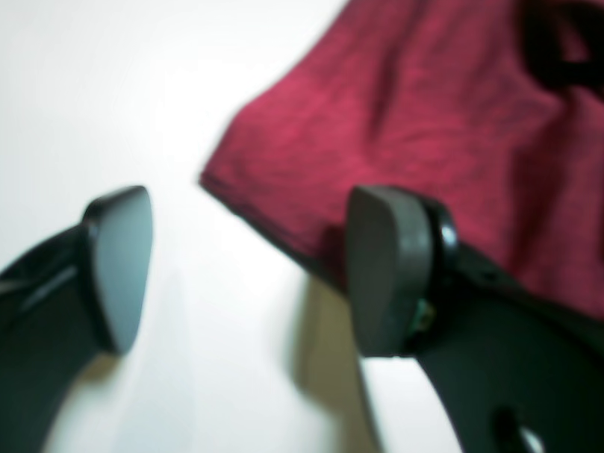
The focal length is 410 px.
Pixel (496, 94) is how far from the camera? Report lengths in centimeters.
16
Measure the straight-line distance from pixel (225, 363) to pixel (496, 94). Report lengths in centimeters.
13
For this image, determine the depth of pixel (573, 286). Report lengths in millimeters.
131
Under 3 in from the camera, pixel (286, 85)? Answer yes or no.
No.
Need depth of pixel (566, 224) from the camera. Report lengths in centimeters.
14
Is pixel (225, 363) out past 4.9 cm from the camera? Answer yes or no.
Yes.
